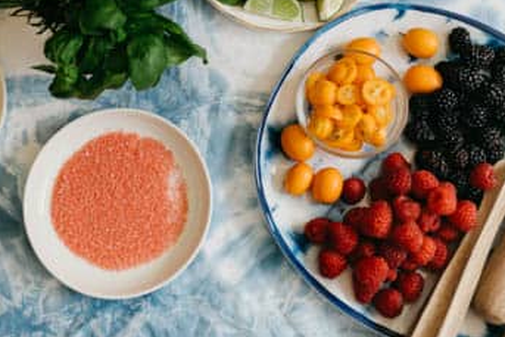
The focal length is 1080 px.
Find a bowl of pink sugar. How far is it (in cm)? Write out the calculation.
Position in the image: (117, 203)
Endpoints: (62, 281), (172, 124)
Apparent span = √((172 − 62)² + (281 − 124)²) = 192 px
Real span ≈ 13.0 cm
Distance = focal length × real span ÷ apparent span = 1080 × 13.0 ÷ 192 = 73.1 cm
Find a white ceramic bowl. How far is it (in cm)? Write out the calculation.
Position in the image: (78, 264)
Endpoints: (65, 284), (168, 121)
Apparent span = √((168 − 65)² + (284 − 121)²) = 193 px
Real span ≈ 12.9 cm
Distance = focal length × real span ÷ apparent span = 1080 × 12.9 ÷ 193 = 72.2 cm
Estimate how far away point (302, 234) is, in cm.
71.6
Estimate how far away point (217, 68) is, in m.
0.749
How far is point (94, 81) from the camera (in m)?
0.644
